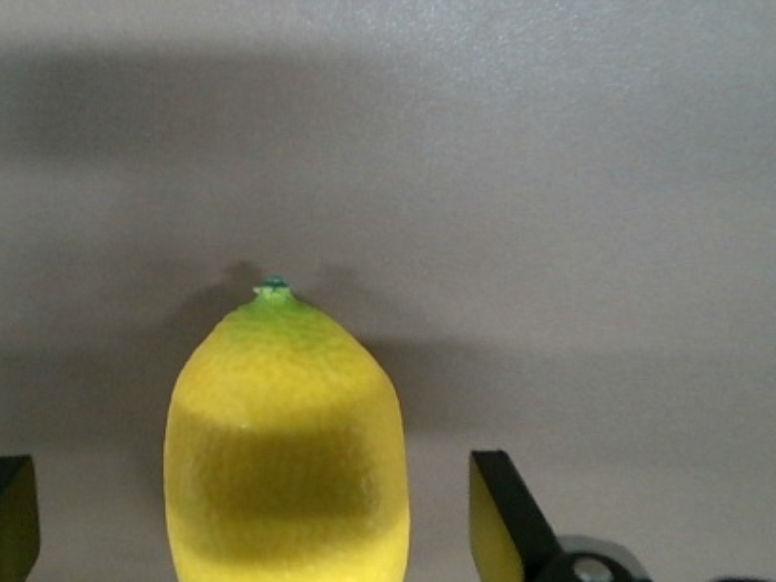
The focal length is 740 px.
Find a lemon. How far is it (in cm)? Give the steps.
Position in the image: (284, 444)
Opposite edges: (164, 463), (404, 463)
Size in the image = 404 - 164 = 240 px
Physical size ≈ 5.6 cm
Depth = focal length · physical size / size in the image = 740 · 5.6 / 240 = 17.3 cm
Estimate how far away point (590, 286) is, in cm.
20.6
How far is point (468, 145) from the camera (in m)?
0.198
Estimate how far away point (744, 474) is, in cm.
21.8
